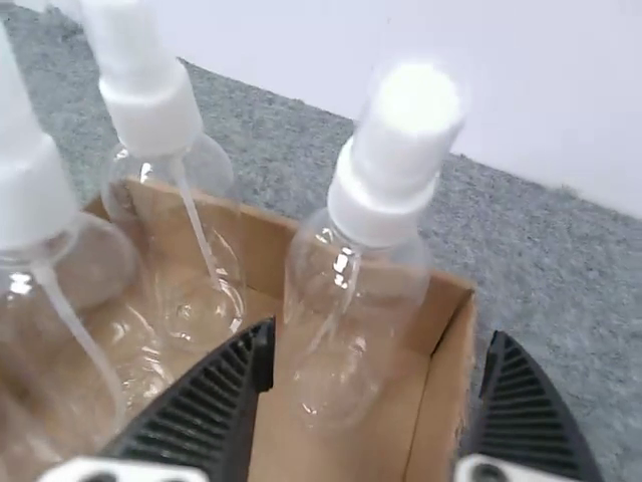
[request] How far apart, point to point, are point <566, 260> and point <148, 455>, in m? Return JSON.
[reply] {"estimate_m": 0.303}
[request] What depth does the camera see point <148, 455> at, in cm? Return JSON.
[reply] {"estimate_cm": 8.0}
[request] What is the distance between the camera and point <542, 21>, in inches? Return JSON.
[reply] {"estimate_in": 10.7}
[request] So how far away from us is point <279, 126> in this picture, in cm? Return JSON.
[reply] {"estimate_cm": 37.8}
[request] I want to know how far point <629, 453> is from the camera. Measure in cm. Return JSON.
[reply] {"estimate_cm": 23.6}
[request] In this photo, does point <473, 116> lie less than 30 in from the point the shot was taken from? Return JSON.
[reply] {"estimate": true}
